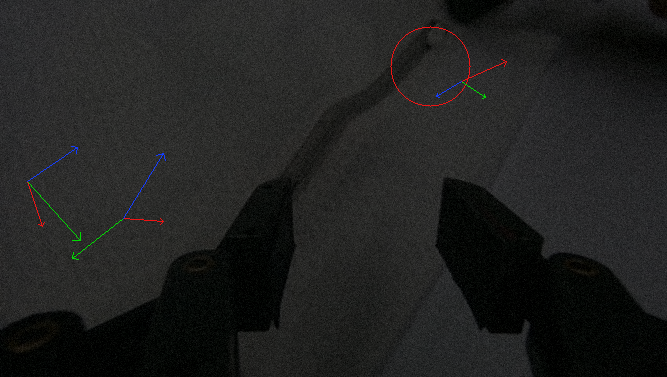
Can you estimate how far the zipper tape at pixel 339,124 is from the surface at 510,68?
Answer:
11.8 centimeters
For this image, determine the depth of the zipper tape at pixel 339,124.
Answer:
18.2 centimeters
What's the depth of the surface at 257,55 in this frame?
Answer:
20.9 centimeters
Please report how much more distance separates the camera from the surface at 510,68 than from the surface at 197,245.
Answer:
6.2 centimeters
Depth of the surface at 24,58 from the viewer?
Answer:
19.9 centimeters
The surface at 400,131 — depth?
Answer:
18.6 centimeters
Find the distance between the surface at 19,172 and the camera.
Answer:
16.2 centimeters
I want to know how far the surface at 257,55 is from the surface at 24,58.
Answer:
13.5 centimeters
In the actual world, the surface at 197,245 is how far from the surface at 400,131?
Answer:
11.7 centimeters
